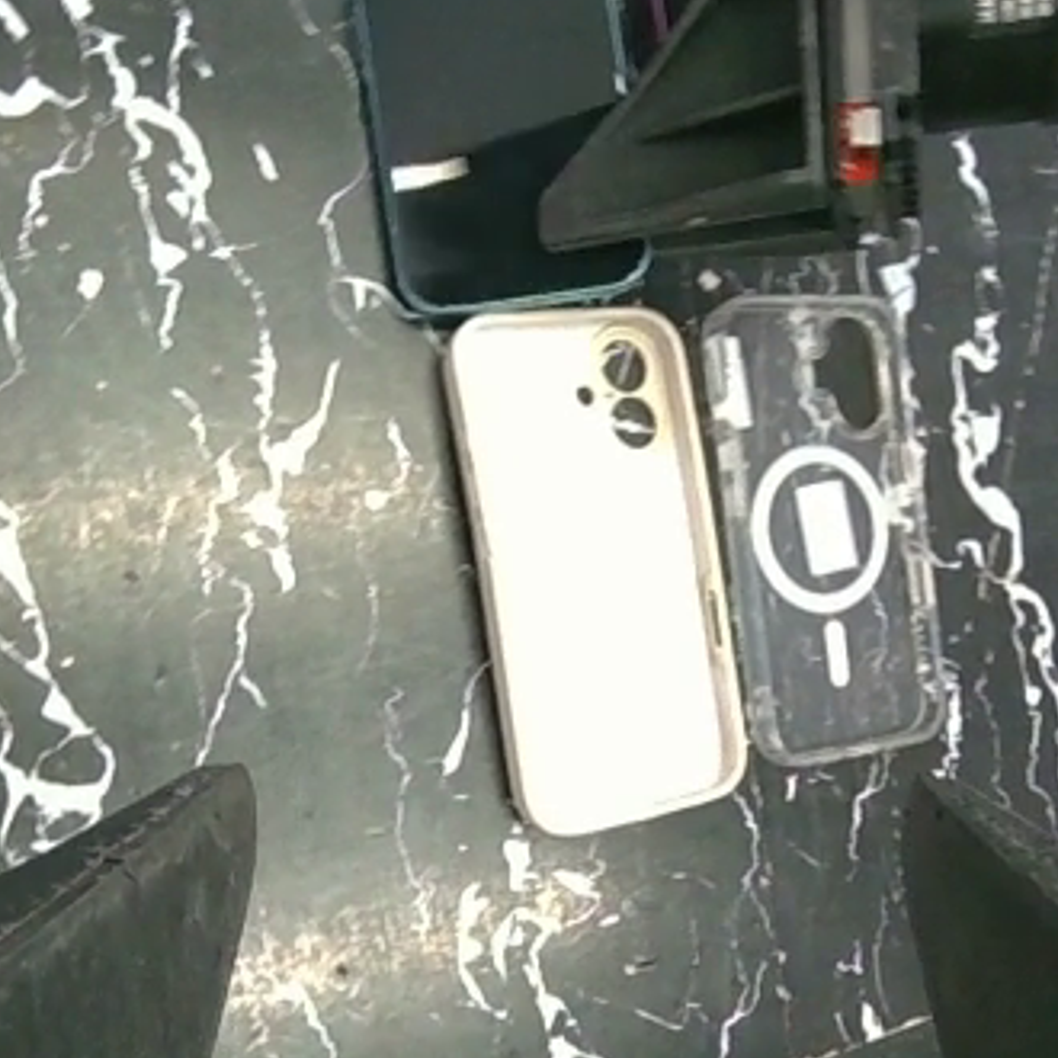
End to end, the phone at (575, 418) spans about 6.1 in.
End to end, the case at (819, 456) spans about 6.1 in.
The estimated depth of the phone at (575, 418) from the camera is 14.9 in.
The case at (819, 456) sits 16.6 in from the camera.
